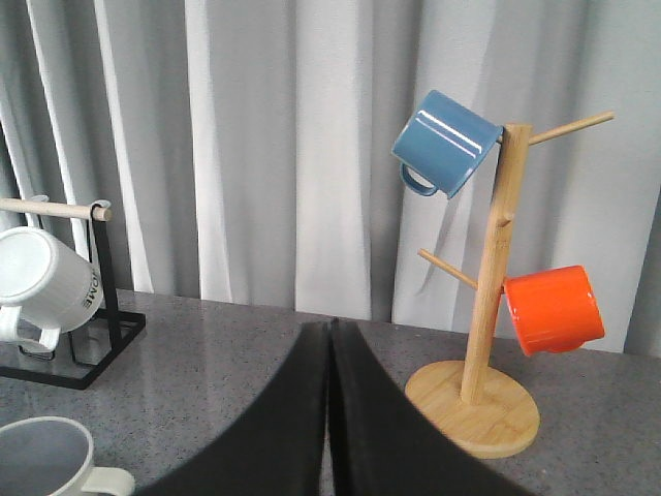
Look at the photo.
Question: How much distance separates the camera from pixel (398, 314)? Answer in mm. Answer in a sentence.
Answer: Pixel (398, 314) has a depth from the camera of 671 mm.

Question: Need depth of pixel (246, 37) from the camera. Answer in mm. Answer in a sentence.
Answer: Pixel (246, 37) sits 582 mm from the camera.

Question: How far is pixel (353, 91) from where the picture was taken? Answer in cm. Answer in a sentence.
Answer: The distance between the lens and pixel (353, 91) is 55.8 cm.

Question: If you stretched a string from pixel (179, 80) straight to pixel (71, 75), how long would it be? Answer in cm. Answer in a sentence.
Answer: Taking depth into account, pixel (179, 80) and pixel (71, 75) are 13.2 cm apart.

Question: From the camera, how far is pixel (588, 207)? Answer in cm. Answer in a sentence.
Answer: Pixel (588, 207) is at a depth of 55.9 cm.

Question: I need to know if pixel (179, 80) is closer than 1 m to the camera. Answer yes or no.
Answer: Yes

